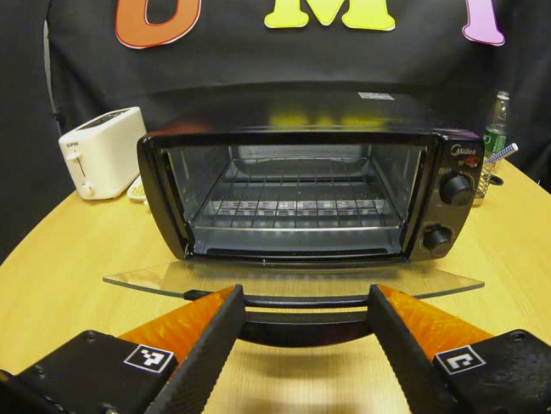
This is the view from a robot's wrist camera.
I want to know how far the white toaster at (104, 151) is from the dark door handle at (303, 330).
It comes to 45.2 centimeters.
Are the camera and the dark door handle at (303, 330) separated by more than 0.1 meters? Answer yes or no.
yes
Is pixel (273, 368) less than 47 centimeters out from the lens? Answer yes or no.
yes
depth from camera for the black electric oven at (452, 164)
Roughly 18.6 centimeters.
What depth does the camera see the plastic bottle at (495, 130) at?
Looks like 38.8 centimeters.
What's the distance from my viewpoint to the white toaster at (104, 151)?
Its depth is about 40.2 centimeters.
